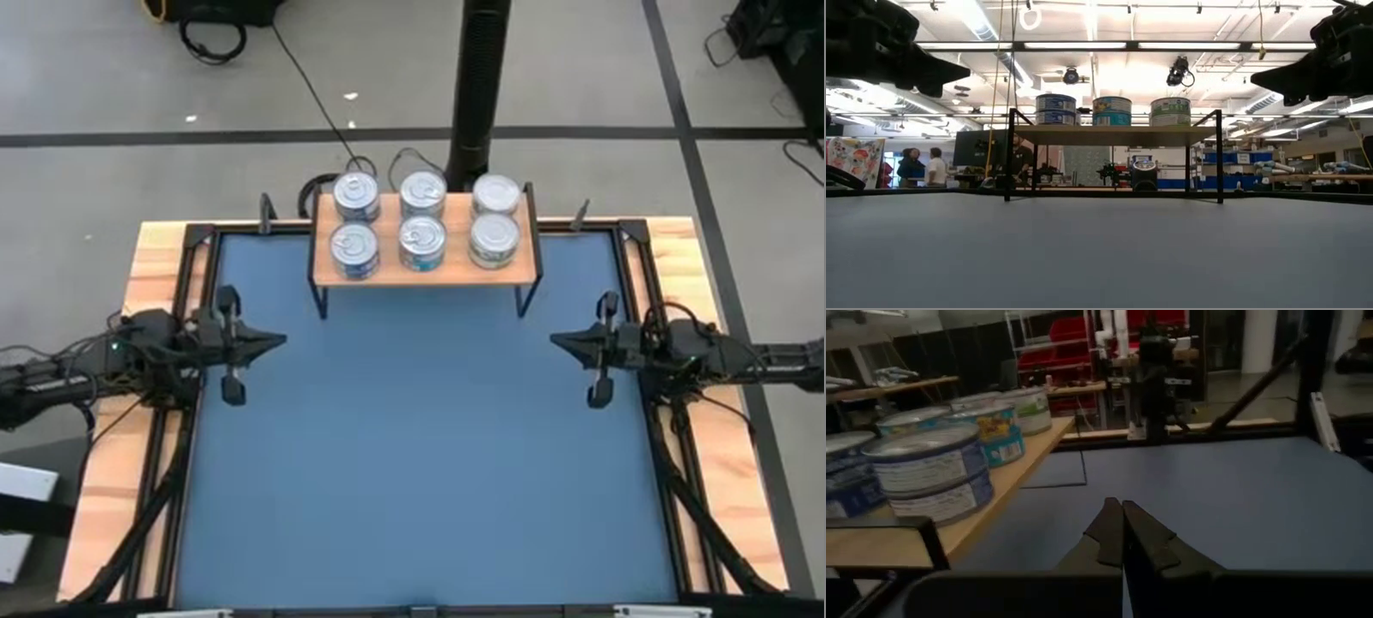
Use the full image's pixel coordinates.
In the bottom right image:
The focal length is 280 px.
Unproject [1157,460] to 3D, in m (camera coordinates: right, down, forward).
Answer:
(0.132, -0.013, 0.659)

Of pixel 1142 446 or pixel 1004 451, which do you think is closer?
pixel 1004 451

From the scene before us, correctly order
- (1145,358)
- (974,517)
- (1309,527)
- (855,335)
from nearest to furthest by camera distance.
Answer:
(974,517) → (1309,527) → (1145,358) → (855,335)

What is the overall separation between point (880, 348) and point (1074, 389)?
346.2cm

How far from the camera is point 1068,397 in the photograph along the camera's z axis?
11.531 ft

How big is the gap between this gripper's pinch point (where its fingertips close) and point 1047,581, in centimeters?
7.6

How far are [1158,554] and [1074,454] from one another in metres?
0.716

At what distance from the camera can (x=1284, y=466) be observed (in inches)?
21.99

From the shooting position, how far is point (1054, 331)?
373.8 centimetres

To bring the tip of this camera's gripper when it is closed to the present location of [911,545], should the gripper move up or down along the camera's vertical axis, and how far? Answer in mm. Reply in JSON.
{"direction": "down", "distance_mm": 38}

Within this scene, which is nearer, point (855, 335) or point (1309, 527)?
point (1309, 527)

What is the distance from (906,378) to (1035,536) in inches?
163.99

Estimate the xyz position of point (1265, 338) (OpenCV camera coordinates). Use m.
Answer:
(2.678, -2.104, 4.491)

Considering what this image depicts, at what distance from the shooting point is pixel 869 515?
0.250 metres

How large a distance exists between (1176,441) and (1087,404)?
110.26 inches

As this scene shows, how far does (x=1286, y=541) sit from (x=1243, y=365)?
16.926ft

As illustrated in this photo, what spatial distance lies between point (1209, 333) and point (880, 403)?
482.3cm

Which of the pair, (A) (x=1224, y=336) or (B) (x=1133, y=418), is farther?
(A) (x=1224, y=336)

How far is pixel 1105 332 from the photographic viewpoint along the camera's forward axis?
2.668 m

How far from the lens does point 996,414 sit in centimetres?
31.3

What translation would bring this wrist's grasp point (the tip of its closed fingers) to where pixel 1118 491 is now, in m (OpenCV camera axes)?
(0.024, 0.029, 0.435)

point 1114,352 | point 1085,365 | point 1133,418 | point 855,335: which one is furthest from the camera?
point 855,335

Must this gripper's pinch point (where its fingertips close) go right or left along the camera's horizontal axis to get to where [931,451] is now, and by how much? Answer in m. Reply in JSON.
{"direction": "left", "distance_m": 0.135}

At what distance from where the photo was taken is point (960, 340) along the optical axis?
161.74 inches

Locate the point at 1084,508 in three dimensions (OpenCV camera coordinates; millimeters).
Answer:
(-31, 75, 501)

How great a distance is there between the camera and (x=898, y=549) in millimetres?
196

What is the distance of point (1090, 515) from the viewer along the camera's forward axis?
0.475 m
